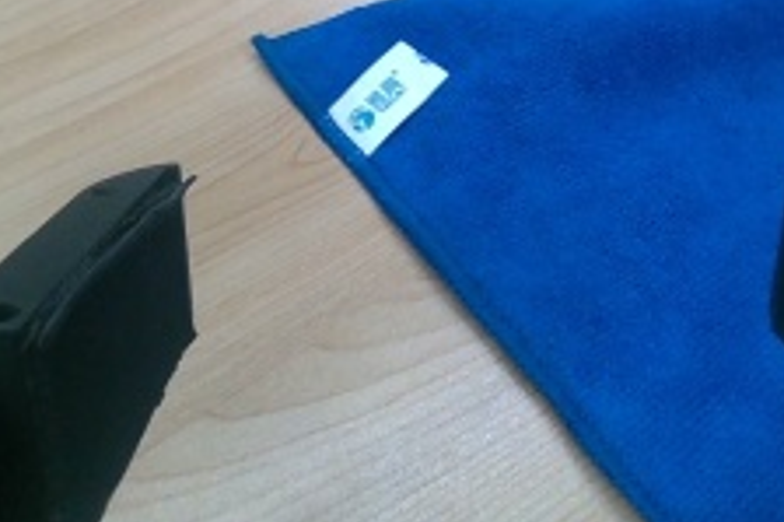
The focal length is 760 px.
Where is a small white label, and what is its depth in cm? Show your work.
Pixel: (390, 92)
Opposite edges: (346, 136), (425, 57)
Size in pixels = √((425 − 346)² + (136 − 57)²) = 112 px
Actual size ≈ 3.5 cm
Distance from the camera = focal length × actual size / size in pixels = 760 × 3.5 / 112 = 23.8 cm
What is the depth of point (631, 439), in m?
0.175
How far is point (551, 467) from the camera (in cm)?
17.2
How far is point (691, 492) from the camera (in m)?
0.168
